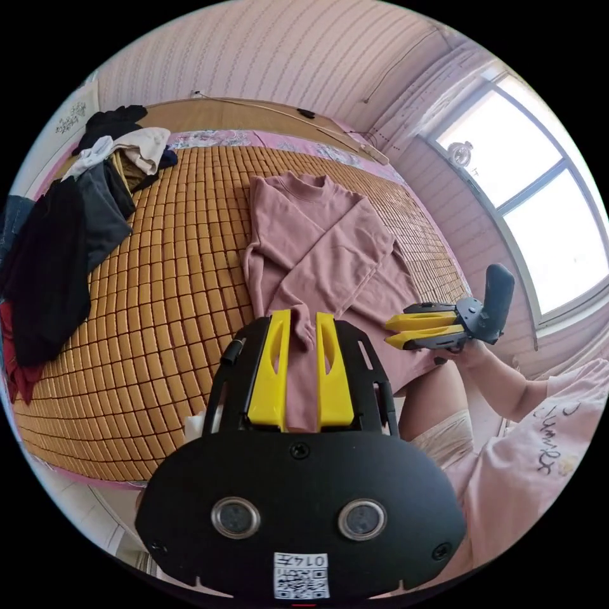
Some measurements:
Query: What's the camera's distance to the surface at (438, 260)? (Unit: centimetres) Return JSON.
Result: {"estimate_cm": 70}
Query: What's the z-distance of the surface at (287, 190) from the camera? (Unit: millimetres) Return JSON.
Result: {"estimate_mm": 411}
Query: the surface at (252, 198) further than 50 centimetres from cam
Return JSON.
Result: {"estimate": false}
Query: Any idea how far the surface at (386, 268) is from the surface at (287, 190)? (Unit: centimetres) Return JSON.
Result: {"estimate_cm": 35}
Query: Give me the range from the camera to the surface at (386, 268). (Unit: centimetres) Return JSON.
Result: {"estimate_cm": 47}
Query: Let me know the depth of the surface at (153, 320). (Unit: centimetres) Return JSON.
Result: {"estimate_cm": 22}
